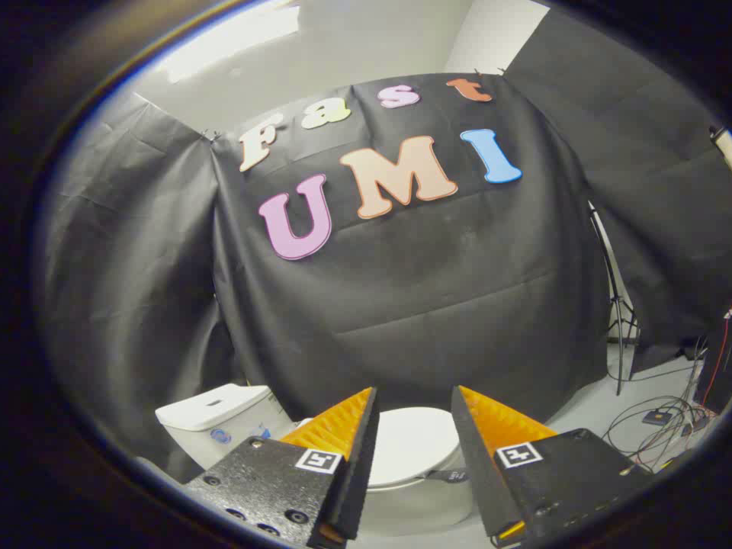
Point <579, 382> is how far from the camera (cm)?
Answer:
56.6 centimeters
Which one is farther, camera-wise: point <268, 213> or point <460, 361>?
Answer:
Point <268, 213>
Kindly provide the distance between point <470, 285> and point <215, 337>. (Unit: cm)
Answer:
82.8 centimeters
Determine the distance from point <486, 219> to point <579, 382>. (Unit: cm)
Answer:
80.1 centimeters
